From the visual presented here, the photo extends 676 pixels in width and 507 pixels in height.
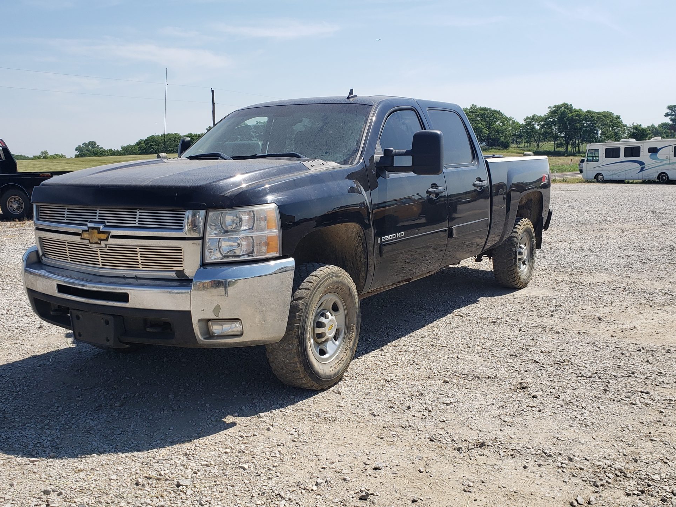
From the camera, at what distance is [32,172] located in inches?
648

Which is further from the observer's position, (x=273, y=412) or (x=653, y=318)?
(x=653, y=318)

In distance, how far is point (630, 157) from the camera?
37.2m

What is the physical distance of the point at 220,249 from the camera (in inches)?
142

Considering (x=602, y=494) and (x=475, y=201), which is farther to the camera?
(x=475, y=201)

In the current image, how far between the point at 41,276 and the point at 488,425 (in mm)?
2932

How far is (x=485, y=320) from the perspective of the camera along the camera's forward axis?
19.9 ft

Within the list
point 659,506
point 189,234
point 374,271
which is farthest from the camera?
point 374,271

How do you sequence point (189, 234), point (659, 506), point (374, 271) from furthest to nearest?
1. point (374, 271)
2. point (189, 234)
3. point (659, 506)

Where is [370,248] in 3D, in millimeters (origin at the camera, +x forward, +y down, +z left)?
(4579, -37, -233)

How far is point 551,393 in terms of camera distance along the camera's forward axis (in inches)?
163

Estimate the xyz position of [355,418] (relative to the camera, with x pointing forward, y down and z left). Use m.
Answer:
(3.80, 0.99, -0.10)

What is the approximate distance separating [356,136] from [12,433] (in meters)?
2.99

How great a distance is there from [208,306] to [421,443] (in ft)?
4.56

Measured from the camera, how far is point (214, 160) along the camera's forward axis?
4707 mm

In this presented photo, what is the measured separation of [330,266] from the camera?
4146 mm

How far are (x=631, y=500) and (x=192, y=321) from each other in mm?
2365

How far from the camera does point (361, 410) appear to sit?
3914 millimetres

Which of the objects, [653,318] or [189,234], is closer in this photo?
[189,234]

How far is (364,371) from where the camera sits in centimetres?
465

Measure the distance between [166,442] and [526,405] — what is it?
2.17m

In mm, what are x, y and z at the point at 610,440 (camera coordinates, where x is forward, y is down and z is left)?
(3428, 1016, -1482)

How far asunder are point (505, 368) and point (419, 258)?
1.15 meters
